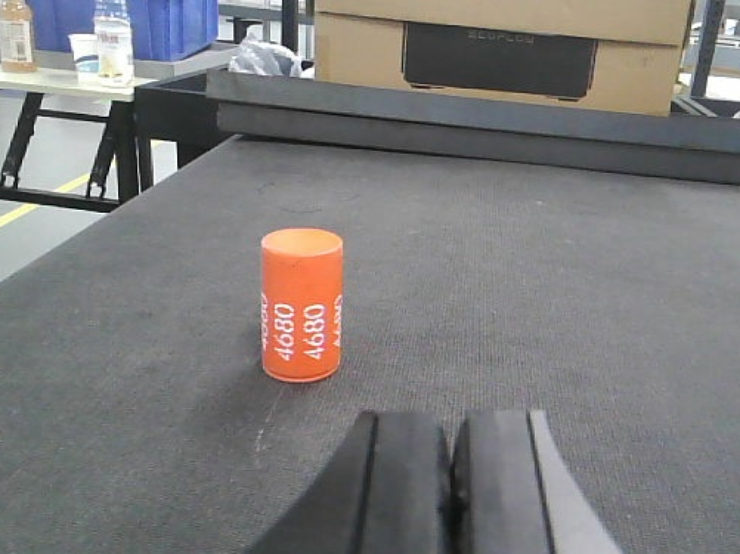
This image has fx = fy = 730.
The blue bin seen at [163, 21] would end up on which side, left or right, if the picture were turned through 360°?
Left
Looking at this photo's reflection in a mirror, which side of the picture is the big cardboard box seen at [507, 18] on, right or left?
Left
